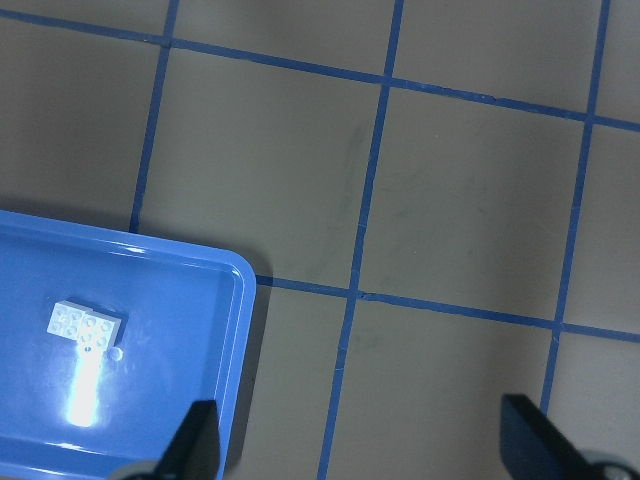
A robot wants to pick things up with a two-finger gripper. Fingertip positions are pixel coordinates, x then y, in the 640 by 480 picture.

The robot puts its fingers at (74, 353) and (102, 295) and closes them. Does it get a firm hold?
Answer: Yes

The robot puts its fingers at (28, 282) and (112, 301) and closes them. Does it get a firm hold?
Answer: No

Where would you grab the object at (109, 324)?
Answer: [[78, 348], [96, 299]]

